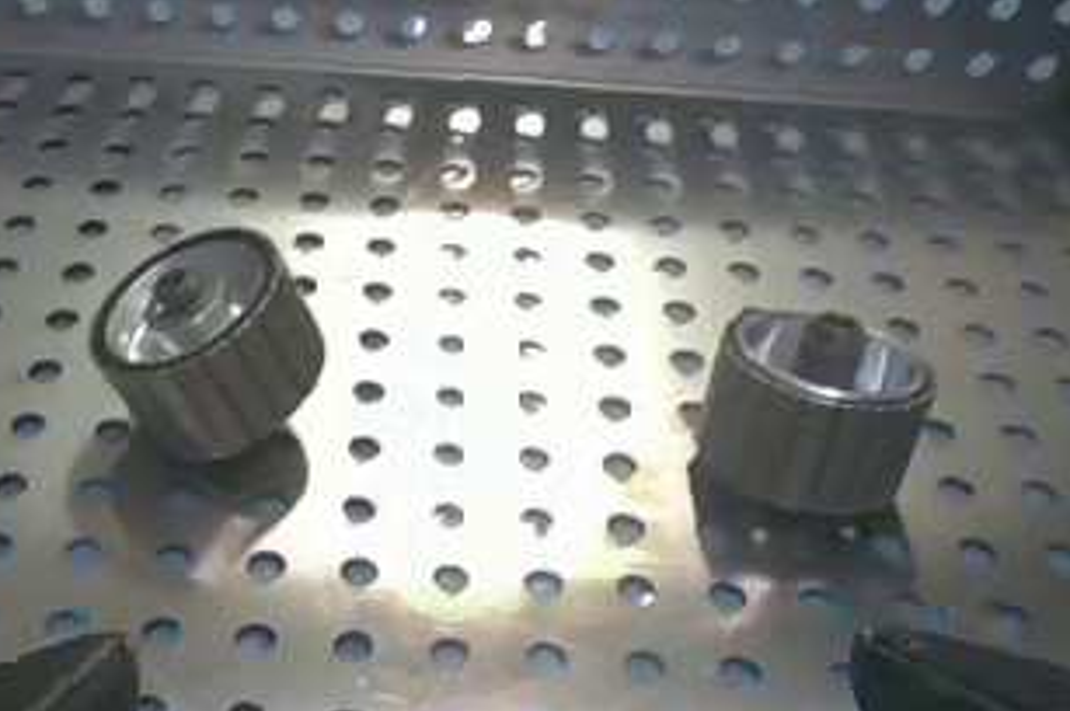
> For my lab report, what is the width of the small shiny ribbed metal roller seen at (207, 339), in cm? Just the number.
3.3
